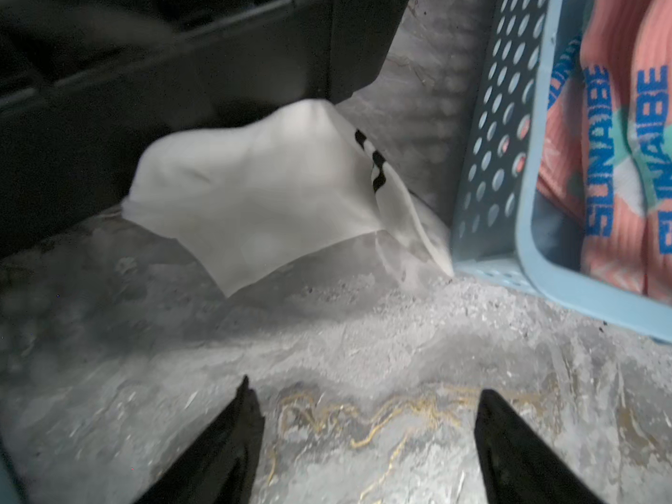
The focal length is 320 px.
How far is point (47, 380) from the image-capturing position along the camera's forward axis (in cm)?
16.0

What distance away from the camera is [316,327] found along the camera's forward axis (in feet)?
0.555

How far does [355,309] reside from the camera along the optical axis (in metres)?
0.171

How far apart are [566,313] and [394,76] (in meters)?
0.168

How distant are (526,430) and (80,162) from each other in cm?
15.9

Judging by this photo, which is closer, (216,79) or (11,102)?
(11,102)

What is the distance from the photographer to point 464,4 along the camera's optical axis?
0.196 meters

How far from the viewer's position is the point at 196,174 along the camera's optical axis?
143 mm

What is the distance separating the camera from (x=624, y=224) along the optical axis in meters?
0.140

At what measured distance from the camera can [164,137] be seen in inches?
5.13

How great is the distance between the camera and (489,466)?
0.286ft

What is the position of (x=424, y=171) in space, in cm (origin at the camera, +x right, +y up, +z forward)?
(5.3, 4.4, 18.0)

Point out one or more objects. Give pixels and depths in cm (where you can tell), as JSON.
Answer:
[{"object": "loose white sock", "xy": [266, 190], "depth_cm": 17.0}, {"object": "black toolbox", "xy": [119, 83]}]

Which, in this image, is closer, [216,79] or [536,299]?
[216,79]

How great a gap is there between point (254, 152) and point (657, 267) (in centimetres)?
19.6

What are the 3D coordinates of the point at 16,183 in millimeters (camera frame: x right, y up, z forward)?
(-104, 22, 116)

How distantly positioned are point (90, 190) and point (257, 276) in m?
0.075

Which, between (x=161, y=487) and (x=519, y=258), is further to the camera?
(x=519, y=258)
